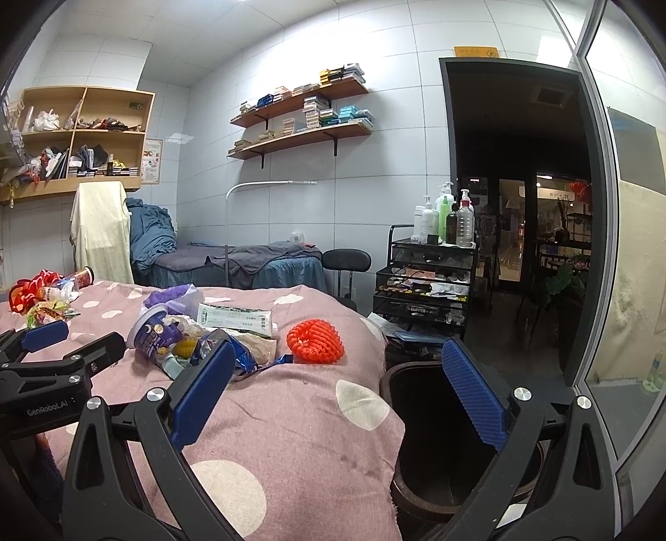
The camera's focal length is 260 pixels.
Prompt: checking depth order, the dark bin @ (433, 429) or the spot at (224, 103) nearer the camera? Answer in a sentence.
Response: Out of the dark bin @ (433, 429) and the spot at (224, 103), closest to the camera is the dark bin @ (433, 429).

